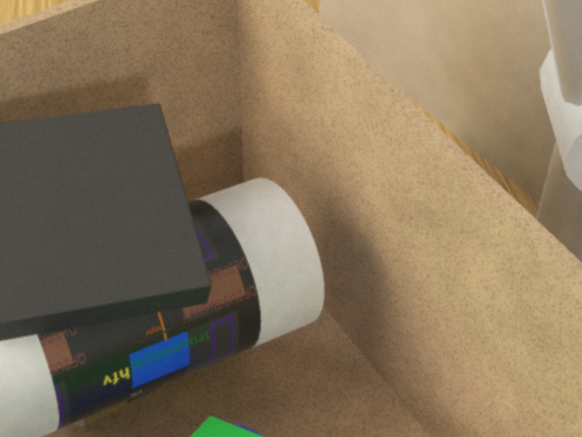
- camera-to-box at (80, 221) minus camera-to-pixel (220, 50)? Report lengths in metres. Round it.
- Approx. -0.14 metres.
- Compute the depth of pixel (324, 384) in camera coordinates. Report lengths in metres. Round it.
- Approx. 0.68 metres.
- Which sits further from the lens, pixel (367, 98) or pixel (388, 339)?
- Pixel (388, 339).
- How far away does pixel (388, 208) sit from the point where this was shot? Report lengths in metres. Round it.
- Approx. 0.59 metres.
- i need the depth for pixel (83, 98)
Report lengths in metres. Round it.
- Approx. 0.63 metres.
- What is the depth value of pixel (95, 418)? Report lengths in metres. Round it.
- Approx. 0.64 metres.
